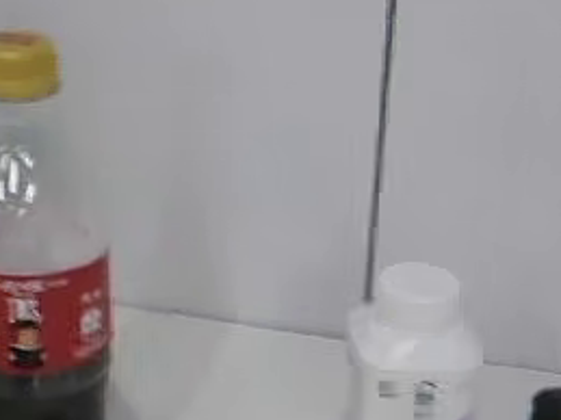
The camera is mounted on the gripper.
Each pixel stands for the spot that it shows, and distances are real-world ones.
spatial distance point (512, 202) to point (525, 182): 0.013 m.
point (416, 215) depth estimate: 0.583 m.
direct distance point (258, 81)–point (341, 330): 0.159 m.
point (341, 330) or point (388, 284) nearer camera: Point (388, 284).
point (258, 81) camera distance: 0.567 m.
